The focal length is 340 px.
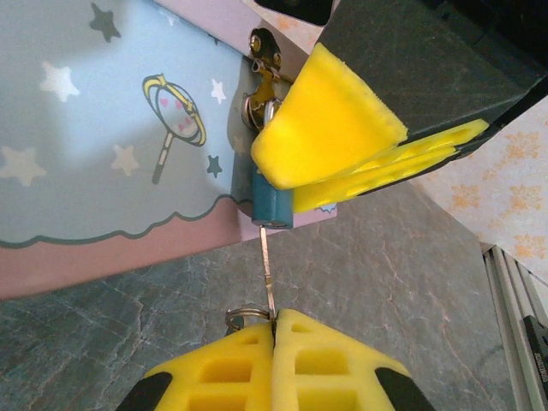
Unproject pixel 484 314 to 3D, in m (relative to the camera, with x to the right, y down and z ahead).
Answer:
(0.254, 0.129, 0.396)

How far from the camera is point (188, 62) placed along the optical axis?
0.292ft

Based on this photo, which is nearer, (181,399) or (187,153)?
(181,399)

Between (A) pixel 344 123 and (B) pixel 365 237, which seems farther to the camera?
(B) pixel 365 237

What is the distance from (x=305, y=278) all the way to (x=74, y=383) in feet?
0.563

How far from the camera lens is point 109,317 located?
0.169m

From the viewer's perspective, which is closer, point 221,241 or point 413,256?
point 221,241

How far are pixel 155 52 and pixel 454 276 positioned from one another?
0.456 m

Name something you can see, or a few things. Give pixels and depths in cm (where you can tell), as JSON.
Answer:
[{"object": "key", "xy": [265, 251]}, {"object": "padlock", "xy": [271, 205], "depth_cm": 9.8}, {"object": "tin", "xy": [111, 128]}, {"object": "hasp", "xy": [264, 50], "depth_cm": 11.4}]

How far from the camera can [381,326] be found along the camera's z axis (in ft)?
0.913

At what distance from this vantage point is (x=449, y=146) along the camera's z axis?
0.364ft

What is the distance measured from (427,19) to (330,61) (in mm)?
30

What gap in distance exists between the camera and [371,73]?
8.7cm

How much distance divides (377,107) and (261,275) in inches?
7.21

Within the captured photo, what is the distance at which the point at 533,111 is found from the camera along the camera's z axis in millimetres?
552

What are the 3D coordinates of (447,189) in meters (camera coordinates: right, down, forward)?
(0.344, -0.032, 0.649)

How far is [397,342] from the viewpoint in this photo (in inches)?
10.83

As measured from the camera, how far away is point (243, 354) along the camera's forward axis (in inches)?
2.81
